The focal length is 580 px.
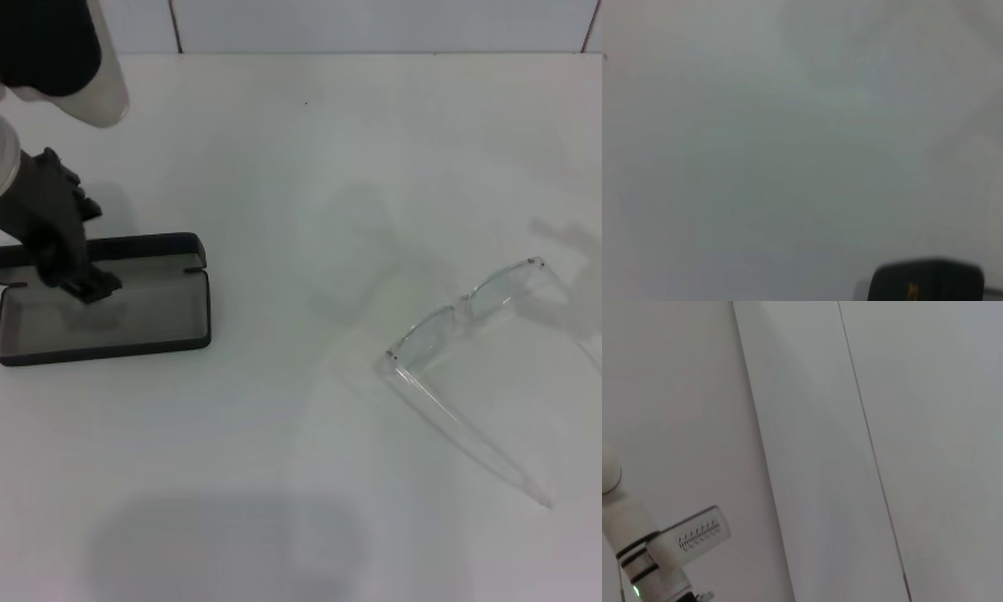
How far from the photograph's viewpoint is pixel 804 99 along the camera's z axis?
42.8 cm

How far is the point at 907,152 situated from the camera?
1.373ft

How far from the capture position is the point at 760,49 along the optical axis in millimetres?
441

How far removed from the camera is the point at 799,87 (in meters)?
0.431

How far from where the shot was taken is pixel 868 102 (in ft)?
1.400

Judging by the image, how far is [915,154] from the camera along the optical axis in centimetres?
41.8

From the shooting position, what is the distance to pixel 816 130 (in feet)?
1.386

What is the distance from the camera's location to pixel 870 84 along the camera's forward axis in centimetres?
43.1

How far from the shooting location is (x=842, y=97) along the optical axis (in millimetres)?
428
